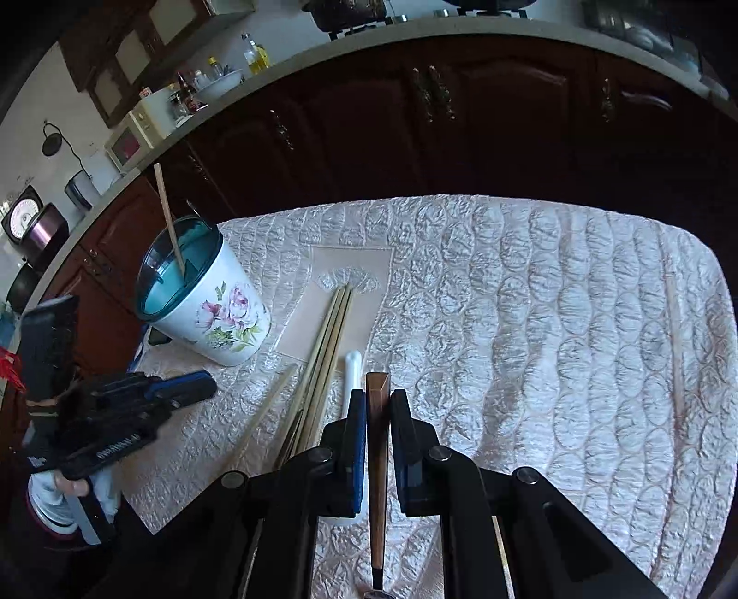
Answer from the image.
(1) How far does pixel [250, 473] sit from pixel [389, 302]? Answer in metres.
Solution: 0.204 m.
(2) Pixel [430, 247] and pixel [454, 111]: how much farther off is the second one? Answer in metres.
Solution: 0.237 m.
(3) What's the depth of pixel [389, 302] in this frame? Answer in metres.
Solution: 0.265 m.
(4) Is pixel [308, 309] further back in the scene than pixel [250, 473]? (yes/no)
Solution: Yes.
